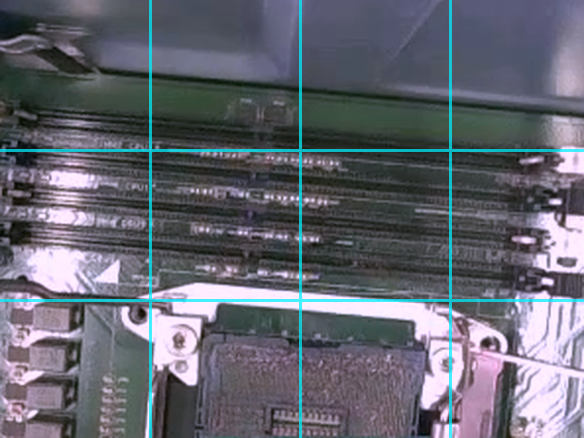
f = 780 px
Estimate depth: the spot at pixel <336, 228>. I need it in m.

I'd say 0.207m.

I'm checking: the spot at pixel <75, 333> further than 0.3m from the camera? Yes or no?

No.

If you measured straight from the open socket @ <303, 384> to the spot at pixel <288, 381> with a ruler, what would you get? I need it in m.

That's roughly 0.004m.

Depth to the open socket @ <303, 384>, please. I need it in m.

About 0.205m.

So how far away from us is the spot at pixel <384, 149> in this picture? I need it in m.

Roughly 0.207m from the viewpoint.

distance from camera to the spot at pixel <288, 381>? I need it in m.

The camera is 0.205m from the spot at pixel <288, 381>.

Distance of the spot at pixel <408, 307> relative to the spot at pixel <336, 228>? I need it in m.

Straight line: 0.028m.

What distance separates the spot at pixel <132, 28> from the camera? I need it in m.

Depth: 0.176m.

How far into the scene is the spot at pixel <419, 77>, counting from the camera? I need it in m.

0.189m.

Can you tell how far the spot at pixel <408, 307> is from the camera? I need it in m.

0.208m, roughly.

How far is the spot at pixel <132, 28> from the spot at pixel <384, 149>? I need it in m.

Close to 0.072m.

